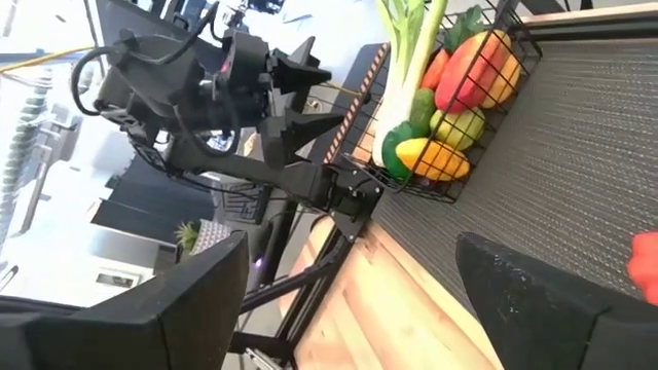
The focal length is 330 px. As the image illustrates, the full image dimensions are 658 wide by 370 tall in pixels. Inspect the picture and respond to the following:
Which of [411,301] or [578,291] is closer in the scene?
[578,291]

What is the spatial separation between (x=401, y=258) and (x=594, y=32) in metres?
0.40

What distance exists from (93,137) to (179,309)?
5386 millimetres

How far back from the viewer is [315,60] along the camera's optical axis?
974mm

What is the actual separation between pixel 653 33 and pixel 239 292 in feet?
1.60

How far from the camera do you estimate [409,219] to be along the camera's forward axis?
0.57 m

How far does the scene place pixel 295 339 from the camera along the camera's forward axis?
28.82 inches

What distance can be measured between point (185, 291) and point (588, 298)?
0.257ft

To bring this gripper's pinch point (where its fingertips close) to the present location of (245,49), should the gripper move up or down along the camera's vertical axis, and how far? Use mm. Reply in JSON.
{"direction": "up", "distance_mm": 167}

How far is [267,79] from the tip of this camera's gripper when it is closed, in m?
0.32

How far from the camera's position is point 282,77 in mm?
435

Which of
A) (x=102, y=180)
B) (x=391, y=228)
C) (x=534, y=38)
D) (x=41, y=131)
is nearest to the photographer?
(x=534, y=38)

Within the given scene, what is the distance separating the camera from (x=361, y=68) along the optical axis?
2945 millimetres

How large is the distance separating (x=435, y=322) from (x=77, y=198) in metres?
5.27

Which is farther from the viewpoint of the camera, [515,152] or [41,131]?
[41,131]

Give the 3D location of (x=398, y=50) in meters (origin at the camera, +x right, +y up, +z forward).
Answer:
(0.117, 0.221, 0.537)

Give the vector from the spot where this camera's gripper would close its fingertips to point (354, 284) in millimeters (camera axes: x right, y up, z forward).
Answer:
(43, -166, 528)

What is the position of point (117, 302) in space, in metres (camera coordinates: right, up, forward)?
(-0.039, -0.021, 0.061)

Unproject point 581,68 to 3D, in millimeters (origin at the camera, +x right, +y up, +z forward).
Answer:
(312, 146, 402)

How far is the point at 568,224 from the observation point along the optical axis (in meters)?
0.36

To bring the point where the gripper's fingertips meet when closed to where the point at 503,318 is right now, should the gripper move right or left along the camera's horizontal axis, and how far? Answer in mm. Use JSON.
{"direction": "right", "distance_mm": 34}

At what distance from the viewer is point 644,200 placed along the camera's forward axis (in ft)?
1.02

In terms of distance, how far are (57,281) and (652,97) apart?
5.74 metres

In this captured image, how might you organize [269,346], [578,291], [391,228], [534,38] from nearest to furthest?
[578,291], [534,38], [391,228], [269,346]

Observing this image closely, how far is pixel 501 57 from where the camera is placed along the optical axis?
41.3 centimetres

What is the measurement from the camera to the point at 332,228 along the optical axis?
73.4 centimetres

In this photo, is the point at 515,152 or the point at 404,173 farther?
the point at 404,173
